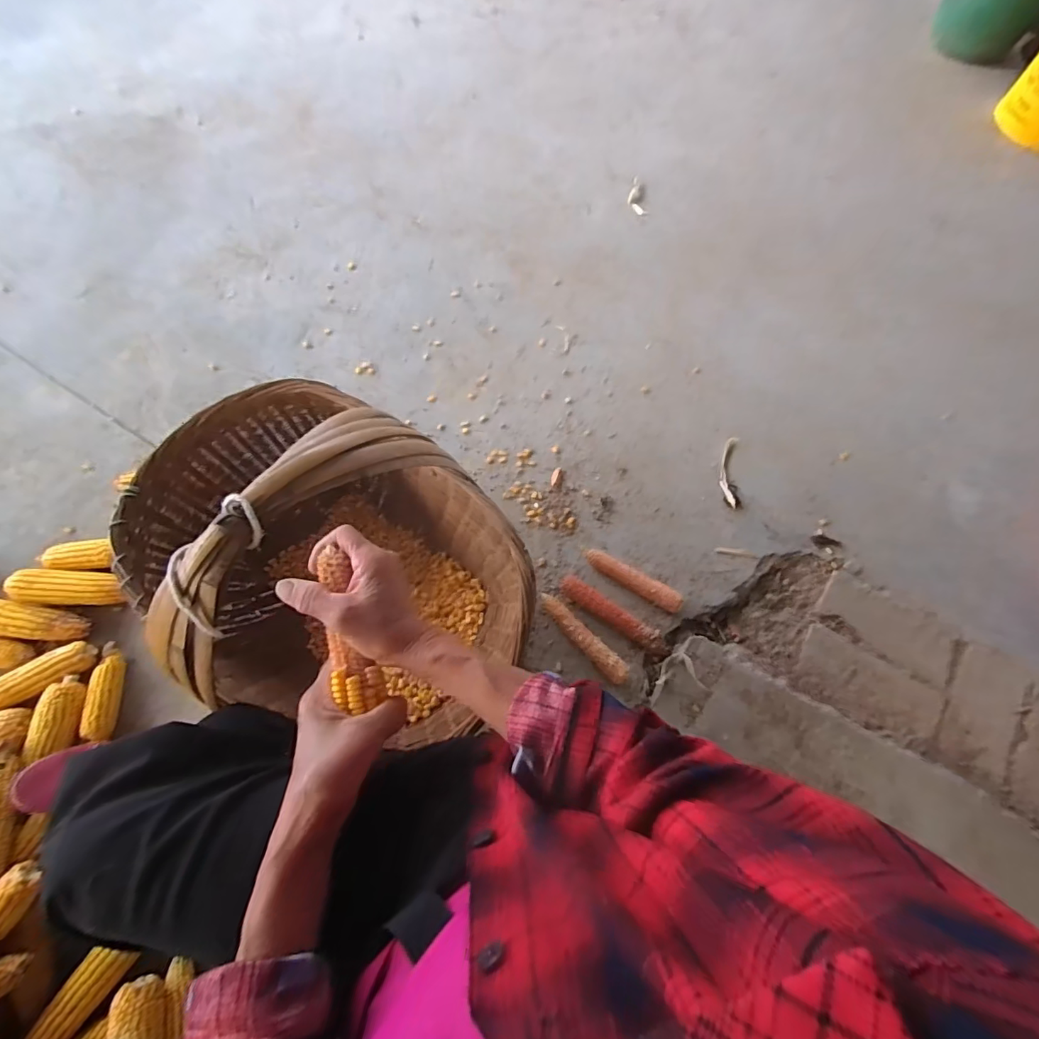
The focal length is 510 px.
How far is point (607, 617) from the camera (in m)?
0.84
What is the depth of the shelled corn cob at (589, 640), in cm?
83.2
